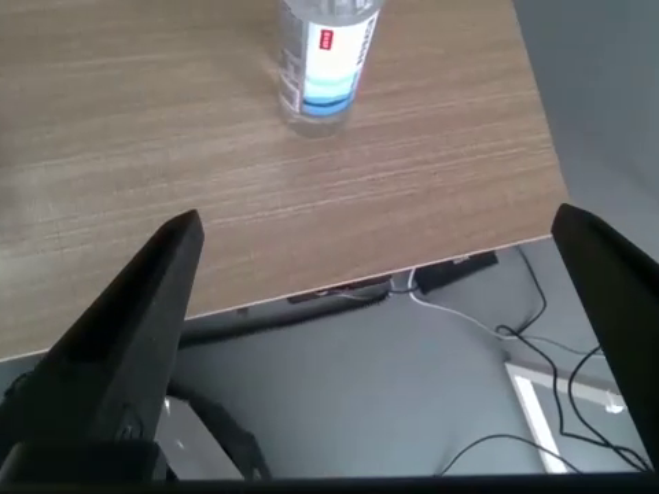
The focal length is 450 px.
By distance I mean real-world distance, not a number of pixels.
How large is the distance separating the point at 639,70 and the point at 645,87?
0.053 m

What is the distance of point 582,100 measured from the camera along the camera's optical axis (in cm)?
121.6

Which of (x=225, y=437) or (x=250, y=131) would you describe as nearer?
(x=250, y=131)

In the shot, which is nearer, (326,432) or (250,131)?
(250,131)

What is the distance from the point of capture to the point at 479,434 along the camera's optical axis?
103.2cm

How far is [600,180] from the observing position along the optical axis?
1.181 metres

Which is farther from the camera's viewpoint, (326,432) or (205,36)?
(326,432)

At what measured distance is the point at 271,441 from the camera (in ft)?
3.253

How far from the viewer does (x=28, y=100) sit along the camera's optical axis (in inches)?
12.63

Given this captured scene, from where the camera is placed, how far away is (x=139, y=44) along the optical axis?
33.3 cm

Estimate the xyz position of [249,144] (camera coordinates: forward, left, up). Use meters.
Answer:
(0.330, 0.060, 0.076)

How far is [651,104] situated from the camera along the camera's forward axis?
1228 millimetres

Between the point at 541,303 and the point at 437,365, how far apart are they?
12.39 inches

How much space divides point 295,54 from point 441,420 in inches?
38.89

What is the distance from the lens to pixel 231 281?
31.6 cm

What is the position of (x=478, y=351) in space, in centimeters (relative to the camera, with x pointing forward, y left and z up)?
(106.8, -36.1, -25.5)

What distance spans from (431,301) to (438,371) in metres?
0.167

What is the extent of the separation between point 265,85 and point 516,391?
98.0 centimetres

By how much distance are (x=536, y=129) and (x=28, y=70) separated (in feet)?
1.273

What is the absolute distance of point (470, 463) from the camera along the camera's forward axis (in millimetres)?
1016

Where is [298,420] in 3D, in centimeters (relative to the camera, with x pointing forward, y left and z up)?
(100.5, 7.0, -39.2)

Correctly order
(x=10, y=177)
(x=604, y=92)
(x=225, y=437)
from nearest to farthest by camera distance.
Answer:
(x=10, y=177) < (x=225, y=437) < (x=604, y=92)

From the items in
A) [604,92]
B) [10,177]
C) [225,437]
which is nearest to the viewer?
[10,177]
